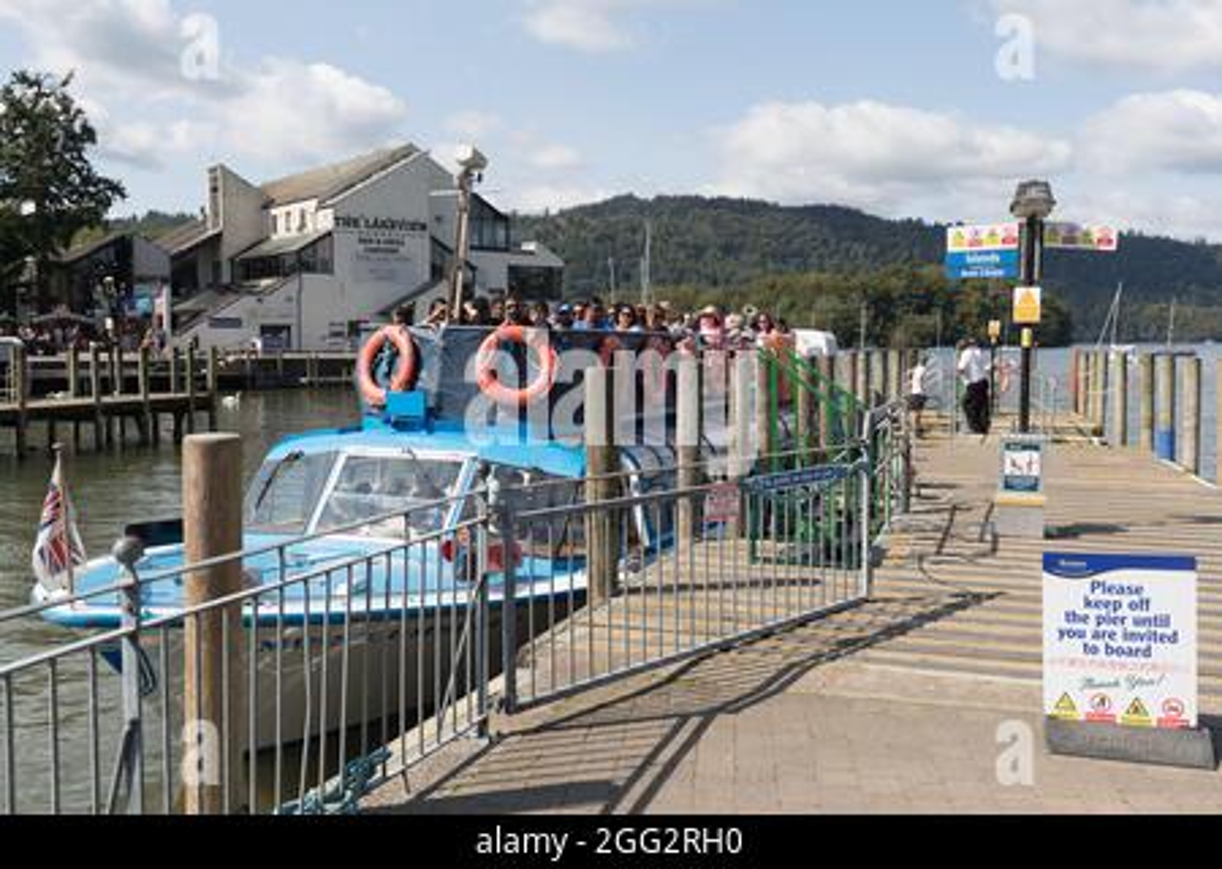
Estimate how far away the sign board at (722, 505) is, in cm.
841.4
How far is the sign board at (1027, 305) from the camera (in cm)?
1246.9
